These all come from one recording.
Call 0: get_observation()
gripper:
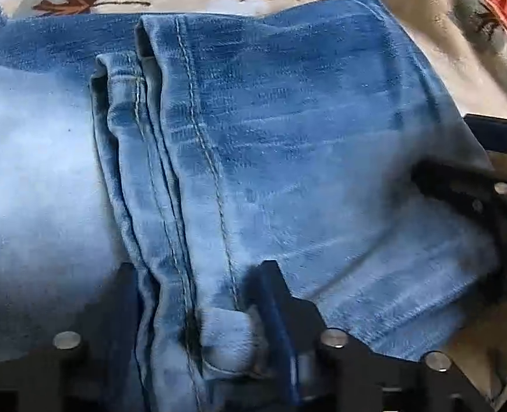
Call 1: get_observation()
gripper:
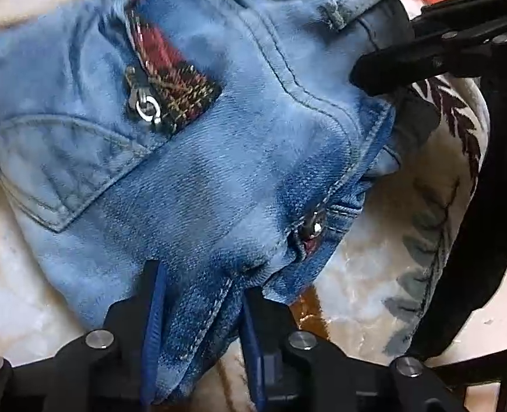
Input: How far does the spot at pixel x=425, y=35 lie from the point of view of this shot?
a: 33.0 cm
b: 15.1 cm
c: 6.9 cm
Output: b: 15.1 cm
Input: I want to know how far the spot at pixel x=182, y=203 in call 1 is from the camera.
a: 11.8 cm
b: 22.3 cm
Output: a: 11.8 cm
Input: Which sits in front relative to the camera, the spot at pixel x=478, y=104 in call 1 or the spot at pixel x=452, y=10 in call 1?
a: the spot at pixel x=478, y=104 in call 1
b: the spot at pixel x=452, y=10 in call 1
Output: b: the spot at pixel x=452, y=10 in call 1
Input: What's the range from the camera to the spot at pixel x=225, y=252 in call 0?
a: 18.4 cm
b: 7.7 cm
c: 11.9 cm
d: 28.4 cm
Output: c: 11.9 cm
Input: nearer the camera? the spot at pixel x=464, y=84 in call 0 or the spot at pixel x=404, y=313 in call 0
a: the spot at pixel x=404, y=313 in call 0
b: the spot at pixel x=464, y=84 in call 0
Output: a: the spot at pixel x=404, y=313 in call 0
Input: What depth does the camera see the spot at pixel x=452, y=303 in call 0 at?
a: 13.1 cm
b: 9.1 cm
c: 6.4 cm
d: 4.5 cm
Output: a: 13.1 cm
